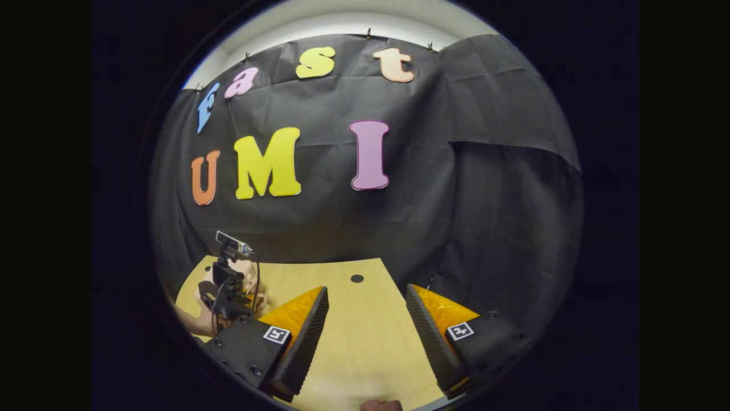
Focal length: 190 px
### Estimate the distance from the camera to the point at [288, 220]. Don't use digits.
Seventy-four centimetres.

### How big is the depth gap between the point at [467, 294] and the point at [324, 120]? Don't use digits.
Seventeen centimetres.

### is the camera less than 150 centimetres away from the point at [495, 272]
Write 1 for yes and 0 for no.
1

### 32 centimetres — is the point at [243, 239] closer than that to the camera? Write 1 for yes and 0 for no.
0

